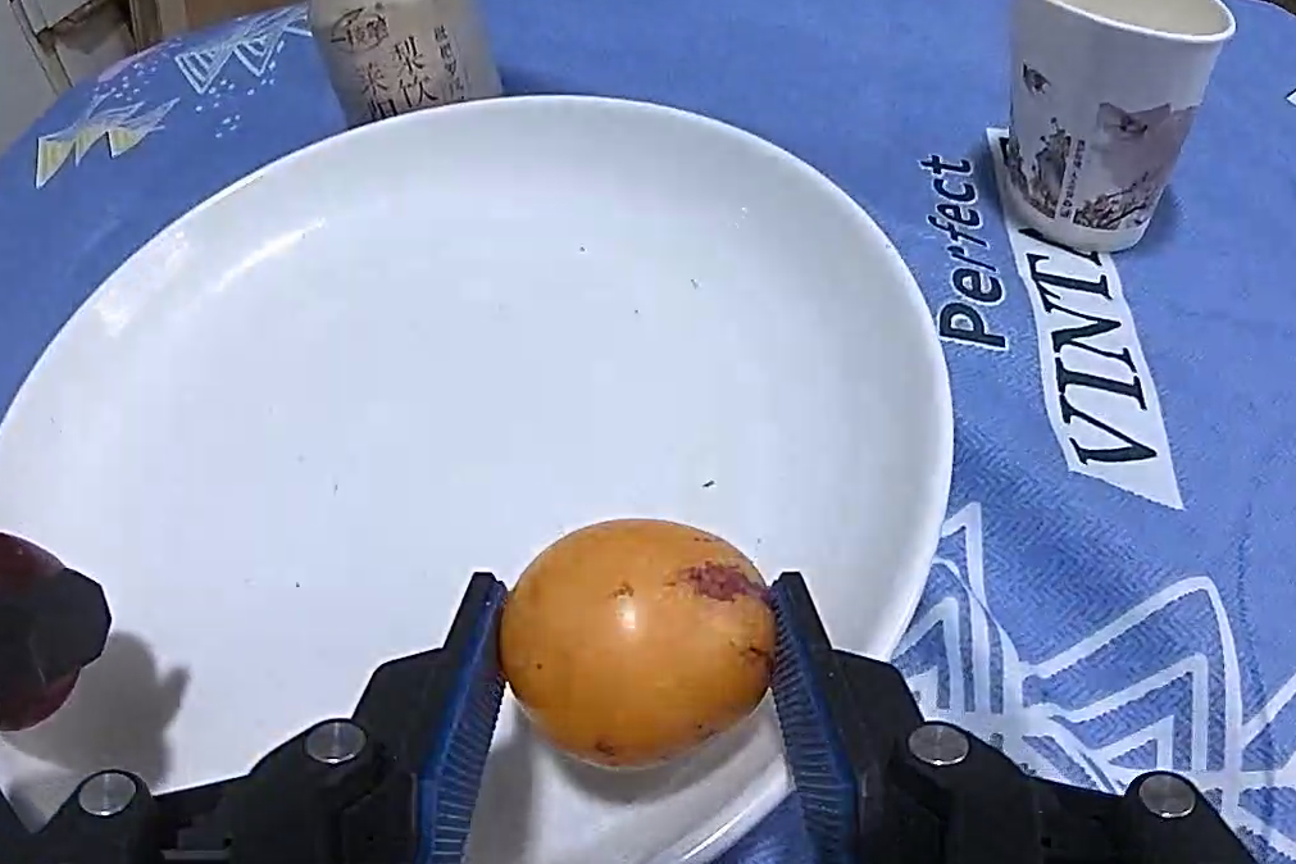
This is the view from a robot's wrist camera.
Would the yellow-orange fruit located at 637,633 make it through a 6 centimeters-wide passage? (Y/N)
Y
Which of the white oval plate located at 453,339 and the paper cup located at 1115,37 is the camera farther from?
I'd go with the white oval plate.
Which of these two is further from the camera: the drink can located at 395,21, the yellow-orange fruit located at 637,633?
The drink can, I'd say.
